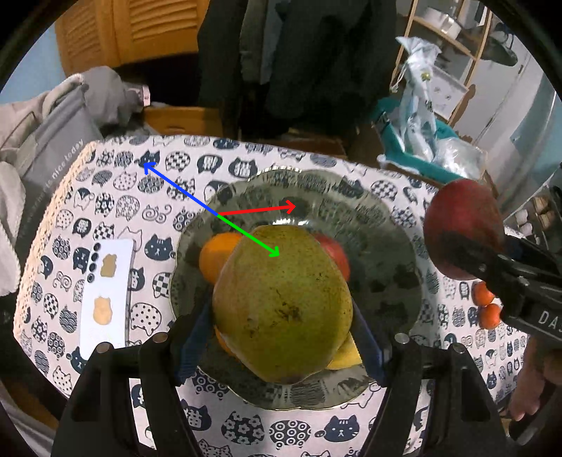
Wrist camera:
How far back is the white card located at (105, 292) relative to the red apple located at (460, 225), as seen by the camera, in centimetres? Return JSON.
{"answer_cm": 9.4}
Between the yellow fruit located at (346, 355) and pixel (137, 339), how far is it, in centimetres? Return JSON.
{"answer_cm": 21.6}
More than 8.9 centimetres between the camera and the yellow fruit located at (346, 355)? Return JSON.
{"answer": true}
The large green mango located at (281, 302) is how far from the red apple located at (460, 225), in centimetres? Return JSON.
{"answer_cm": 11.3}
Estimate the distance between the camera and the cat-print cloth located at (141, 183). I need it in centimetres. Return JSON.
{"answer_cm": 26.0}
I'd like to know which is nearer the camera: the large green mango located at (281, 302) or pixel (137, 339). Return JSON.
{"answer": "large green mango located at (281, 302)"}
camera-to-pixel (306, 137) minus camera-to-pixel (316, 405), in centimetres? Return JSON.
{"answer_cm": 57.3}
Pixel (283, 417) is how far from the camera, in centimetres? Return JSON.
{"answer_cm": 15.7}
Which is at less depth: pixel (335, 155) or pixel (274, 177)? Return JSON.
{"answer": "pixel (274, 177)"}
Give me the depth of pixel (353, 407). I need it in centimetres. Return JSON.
{"answer_cm": 16.6}
